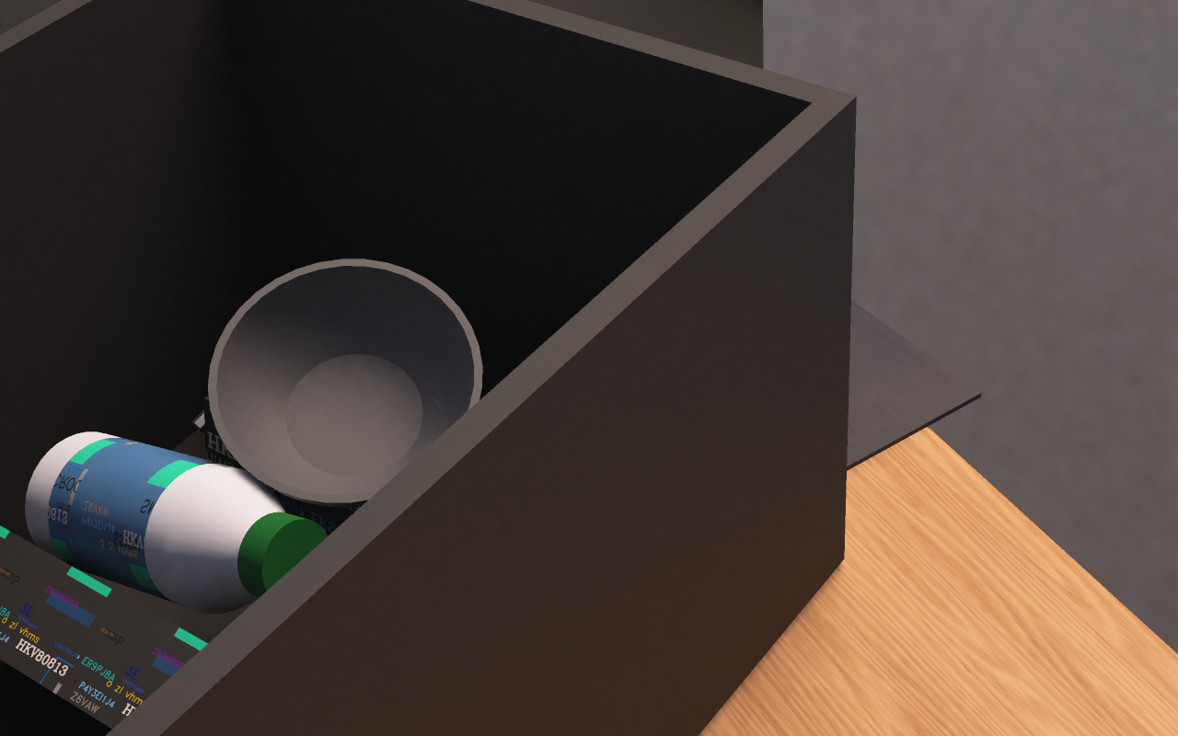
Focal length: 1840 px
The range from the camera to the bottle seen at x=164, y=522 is 625 millimetres.
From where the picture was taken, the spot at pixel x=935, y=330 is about 1392 millimetres away.
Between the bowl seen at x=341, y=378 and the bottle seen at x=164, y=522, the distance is 94 millimetres.
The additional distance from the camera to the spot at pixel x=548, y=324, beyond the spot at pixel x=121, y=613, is 144 millimetres.
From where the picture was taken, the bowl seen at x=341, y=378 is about 688 millimetres away.
